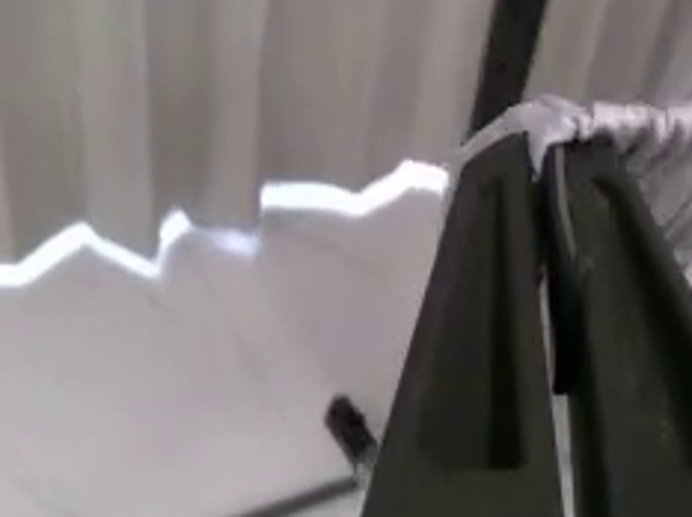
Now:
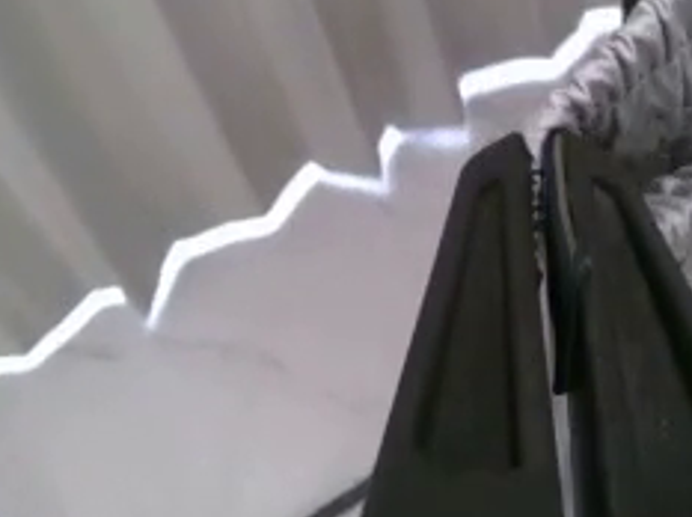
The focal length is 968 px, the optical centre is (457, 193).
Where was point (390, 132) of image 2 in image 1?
[178, 218]
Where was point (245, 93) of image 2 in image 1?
[40, 136]
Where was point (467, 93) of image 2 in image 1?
[268, 203]
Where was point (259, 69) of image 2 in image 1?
[65, 117]
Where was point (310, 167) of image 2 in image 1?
[81, 229]
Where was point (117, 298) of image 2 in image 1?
out of view
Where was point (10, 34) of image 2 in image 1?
out of view
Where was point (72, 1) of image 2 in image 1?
out of view
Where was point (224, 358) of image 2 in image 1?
out of view
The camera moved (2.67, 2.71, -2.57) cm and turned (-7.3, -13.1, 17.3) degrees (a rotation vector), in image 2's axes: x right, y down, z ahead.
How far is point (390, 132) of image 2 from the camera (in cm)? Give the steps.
Same point in image 1: (178, 218)
Lens distortion: small
With the camera's turn undone = (178, 218) rotated by (7.3, 13.1, -17.3) degrees = (405, 144)
Disparity in x = 405 − 390 = 15 px
Pixels from centre = 405 − 457 = -52 px
Depth = (focal length × move right − pixels from centre × move ahead) / disparity = (968 × 2.67 − (-52) × (-2.57)) / 15 = (2584.56 − 133.64) / 15 = 2450.92 / 15 = 163.4 cm
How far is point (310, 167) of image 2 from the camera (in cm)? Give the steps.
Same point in image 1: (81, 229)
Lens distortion: small
With the camera's turn undone = (81, 229) rotated by (7.3, 13.1, -17.3) degrees = (324, 180)
Disparity in x = 324 − 310 = 14 px
Pixels from centre = 324 − 457 = -133 px
Depth = (focal length × move right − pixels from centre × move ahead) / disparity = (968 × 2.67 − (-133) × (-2.57)) / 14 = (2584.56 − 341.81) / 14 = 2242.75 / 14 = 160.2 cm
